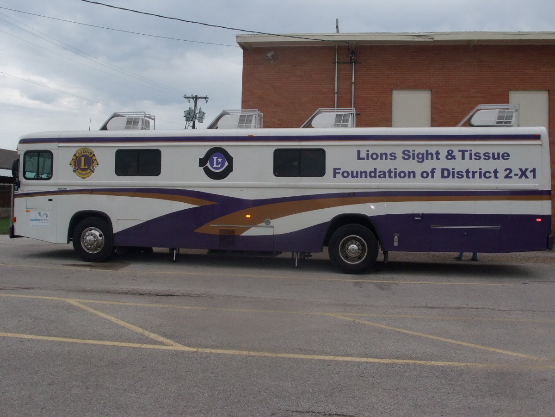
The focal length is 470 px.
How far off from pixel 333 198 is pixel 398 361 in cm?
544

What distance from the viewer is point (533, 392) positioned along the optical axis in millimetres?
4137

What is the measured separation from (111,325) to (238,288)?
2.91 m

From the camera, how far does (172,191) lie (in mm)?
10672

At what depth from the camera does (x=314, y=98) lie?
16.5 metres

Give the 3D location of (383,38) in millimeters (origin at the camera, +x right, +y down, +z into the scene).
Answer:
(3558, -5731, 15898)

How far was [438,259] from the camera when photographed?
41.0 feet

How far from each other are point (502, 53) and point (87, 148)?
13.6 m

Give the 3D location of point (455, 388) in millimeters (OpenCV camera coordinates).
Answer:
(1586, 1609, 4211)

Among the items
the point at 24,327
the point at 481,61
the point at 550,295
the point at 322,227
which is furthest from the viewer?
the point at 481,61

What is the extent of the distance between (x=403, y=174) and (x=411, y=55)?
8.06m

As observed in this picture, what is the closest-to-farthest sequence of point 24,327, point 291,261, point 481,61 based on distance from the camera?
point 24,327, point 291,261, point 481,61

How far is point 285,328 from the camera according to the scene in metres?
6.08

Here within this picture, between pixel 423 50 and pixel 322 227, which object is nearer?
pixel 322 227

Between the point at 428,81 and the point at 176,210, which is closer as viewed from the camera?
the point at 176,210

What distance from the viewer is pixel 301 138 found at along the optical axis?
10188mm

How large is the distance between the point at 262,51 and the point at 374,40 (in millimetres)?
3914

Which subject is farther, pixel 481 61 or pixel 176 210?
pixel 481 61

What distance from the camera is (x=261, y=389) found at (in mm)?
4172

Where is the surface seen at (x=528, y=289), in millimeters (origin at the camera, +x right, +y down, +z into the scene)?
(4695, 1506, 8836)

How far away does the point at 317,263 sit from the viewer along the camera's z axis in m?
11.8

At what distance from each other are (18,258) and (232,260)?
5175mm

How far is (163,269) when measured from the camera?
10422mm
